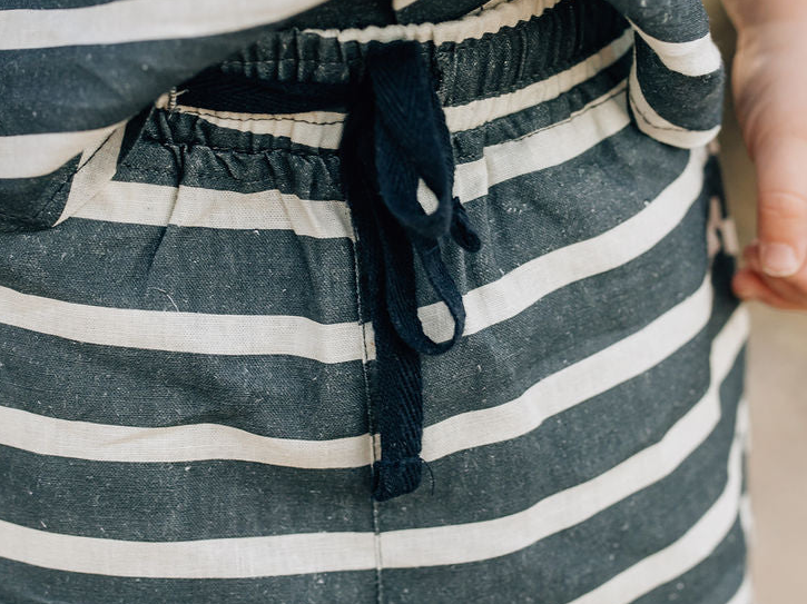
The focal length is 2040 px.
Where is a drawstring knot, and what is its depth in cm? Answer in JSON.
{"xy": [403, 239], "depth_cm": 56.8}
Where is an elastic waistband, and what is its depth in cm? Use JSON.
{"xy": [451, 50], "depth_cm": 58.0}
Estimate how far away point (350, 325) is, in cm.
57.0
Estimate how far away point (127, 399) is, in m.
0.56
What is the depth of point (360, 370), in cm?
57.0
